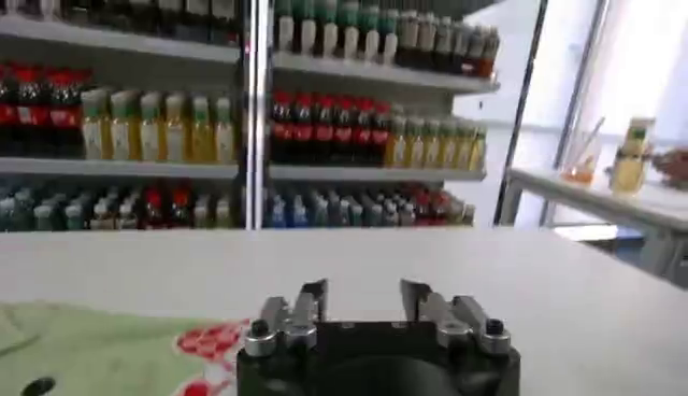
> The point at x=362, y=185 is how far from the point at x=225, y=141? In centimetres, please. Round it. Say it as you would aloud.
Sixty-five centimetres.
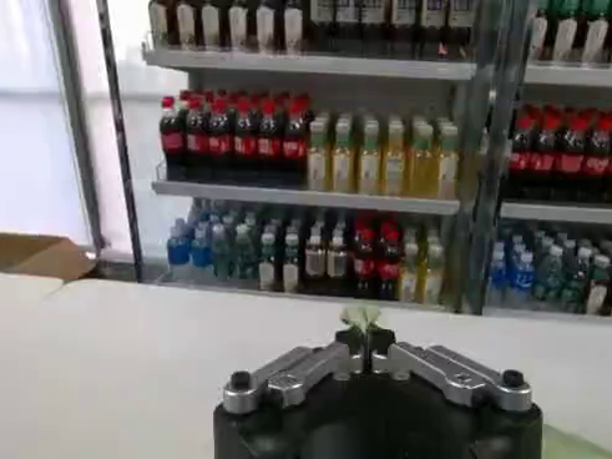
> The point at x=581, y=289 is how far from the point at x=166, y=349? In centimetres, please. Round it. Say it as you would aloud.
One hundred twenty-one centimetres.
